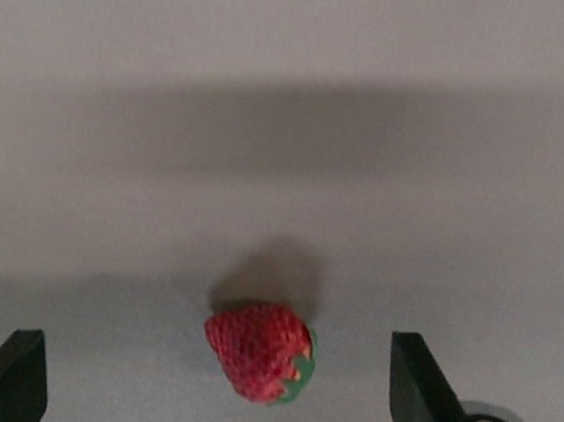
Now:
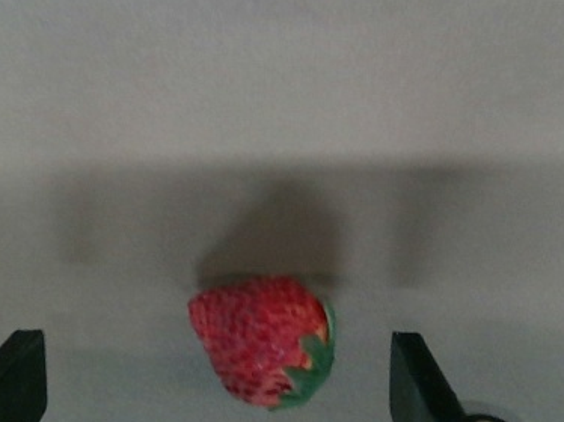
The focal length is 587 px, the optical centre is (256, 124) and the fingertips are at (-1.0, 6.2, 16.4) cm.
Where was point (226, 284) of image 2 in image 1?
[234, 309]
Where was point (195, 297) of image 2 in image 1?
[209, 320]
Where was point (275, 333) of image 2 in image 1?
[273, 355]
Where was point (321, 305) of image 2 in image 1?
[307, 330]
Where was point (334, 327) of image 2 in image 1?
[315, 344]
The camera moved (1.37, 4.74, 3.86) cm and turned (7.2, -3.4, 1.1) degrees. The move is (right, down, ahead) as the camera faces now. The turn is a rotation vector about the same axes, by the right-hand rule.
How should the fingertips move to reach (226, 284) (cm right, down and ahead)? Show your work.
Same point in image 1: (234, 309)
Lens distortion: small
With the camera's turn undone = (234, 309) rotated by (-7.2, 3.4, -1.1) degrees = (273, 394)
Parallax in y = 394 - 284 = 110 px
Pixels from centre = 394 - 124 = 270 px
Depth = (focal length · move down - pixels from centre · move ahead) / parallax = (587 · 4.74 - 270 · 3.86) / 110 = (2782.38 - 1042.2) / 110 = 1740.18 / 110 = 15.8 cm
Right of the camera = (x - centre x) · depth / focal length = (226 - 256) · 15.8 / 587 = -0.8 cm
Down from the camera = (y - centre y) · depth / focal length = (284 - 124) · 15.8 / 587 = 4.3 cm
Offset = (right, down, depth) - fingertips = (-0.8, 4.3, 15.8) - (-1.0, 6.2, 16.4) = (0.2, -1.9, -0.6) cm
Would the fingertips close on that exact spot? no
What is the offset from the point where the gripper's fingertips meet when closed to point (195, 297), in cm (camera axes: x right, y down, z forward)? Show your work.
Same point in image 1: (209, 320)
Lens distortion: small
With the camera's turn undone = (209, 320) rotated by (-7.2, 3.4, -1.1) degrees = (247, 406)
Parallax in y = 406 - 297 = 109 px
Pixels from centre = 406 - 124 = 282 px
Depth = (focal length · move down - pixels from centre · move ahead) / parallax = (587 · 4.74 - 282 · 3.86) / 109 = (2782.38 - 1088.52) / 109 = 1693.86 / 109 = 15.5 cm
Right of the camera = (x - centre x) · depth / focal length = (195 - 256) · 15.5 / 587 = -1.6 cm
Down from the camera = (y - centre y) · depth / focal length = (297 - 124) · 15.5 / 587 = 4.6 cm
Offset = (right, down, depth) - fingertips = (-1.6, 4.6, 15.5) - (-1.0, 6.2, 16.4) = (-0.6, -1.6, -0.9) cm
Would the fingertips close on that exact spot? maybe
